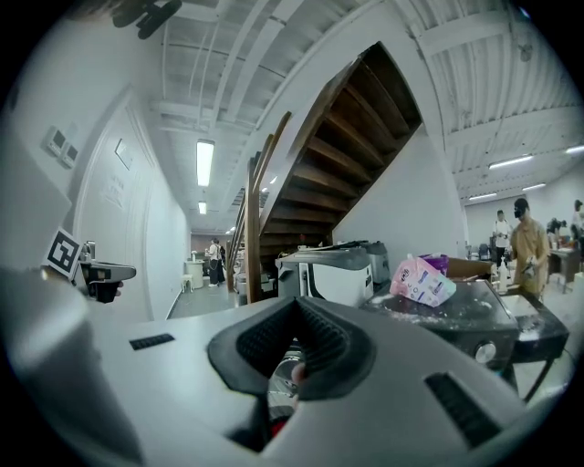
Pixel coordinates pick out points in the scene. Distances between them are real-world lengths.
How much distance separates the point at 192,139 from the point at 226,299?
3.14 m

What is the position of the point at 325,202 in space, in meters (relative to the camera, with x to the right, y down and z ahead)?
(0.374, -0.378, 1.716)

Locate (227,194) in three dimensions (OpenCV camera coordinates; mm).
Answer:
(-1688, -906, 3107)

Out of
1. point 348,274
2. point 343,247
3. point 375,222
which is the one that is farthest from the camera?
point 375,222

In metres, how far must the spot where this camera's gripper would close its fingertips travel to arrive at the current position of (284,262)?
0.93

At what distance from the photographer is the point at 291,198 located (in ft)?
4.63

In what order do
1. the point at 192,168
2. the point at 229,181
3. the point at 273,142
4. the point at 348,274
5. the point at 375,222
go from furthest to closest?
1. the point at 229,181
2. the point at 192,168
3. the point at 375,222
4. the point at 273,142
5. the point at 348,274

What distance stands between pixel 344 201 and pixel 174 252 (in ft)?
12.40

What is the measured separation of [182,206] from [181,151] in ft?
6.81

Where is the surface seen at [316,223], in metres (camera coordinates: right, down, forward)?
(0.318, -0.134, 2.157)

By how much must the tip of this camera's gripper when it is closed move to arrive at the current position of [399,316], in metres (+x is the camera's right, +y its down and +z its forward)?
(0.368, 0.244, 0.261)

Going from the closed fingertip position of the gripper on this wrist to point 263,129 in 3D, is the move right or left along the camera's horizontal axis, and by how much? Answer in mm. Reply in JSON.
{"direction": "left", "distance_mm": 347}

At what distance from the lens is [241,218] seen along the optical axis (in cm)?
220.2

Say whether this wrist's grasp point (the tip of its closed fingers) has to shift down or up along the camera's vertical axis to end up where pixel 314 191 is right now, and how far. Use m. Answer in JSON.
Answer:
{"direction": "up", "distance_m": 0.530}

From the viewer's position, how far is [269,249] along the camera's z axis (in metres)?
2.10

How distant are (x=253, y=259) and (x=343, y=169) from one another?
4.827 ft

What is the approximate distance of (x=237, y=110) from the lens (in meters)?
0.95

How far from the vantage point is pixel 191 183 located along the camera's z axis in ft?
8.40

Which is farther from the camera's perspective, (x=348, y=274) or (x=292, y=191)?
(x=292, y=191)

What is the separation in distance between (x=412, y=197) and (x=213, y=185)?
3.71 m

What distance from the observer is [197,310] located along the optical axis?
6.738 feet

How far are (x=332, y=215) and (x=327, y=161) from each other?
1.02 meters

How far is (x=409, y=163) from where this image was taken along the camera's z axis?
1.31 m

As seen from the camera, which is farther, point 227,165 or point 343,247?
point 227,165

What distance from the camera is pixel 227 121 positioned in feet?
3.43

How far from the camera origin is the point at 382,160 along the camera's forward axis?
4.831ft

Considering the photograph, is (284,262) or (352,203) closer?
(284,262)
